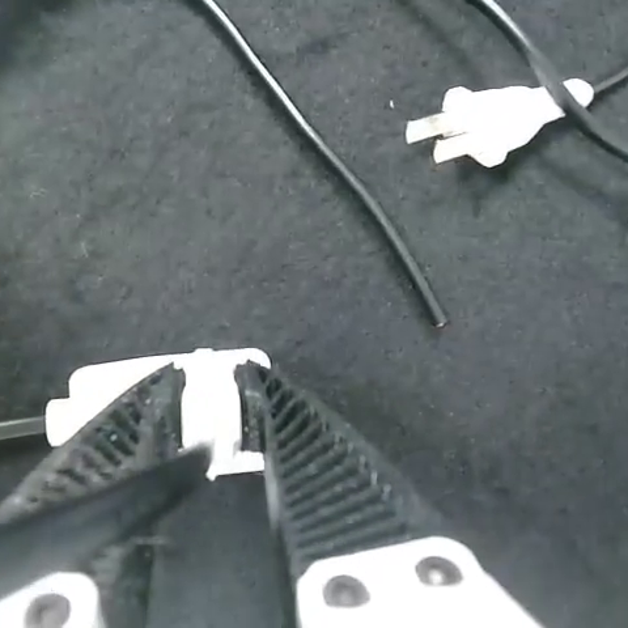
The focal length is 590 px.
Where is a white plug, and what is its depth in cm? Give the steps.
Location: (479, 124)
Endpoints: (407, 126), (543, 126)
Size in pixels = 543 - 407 = 136 px
Real size: about 3.5 cm
Distance = focal length * real size / size in pixels = 590 * 3.5 / 136 = 15.2 cm
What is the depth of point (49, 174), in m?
0.154
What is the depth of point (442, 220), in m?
0.158
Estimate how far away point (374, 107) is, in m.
0.158
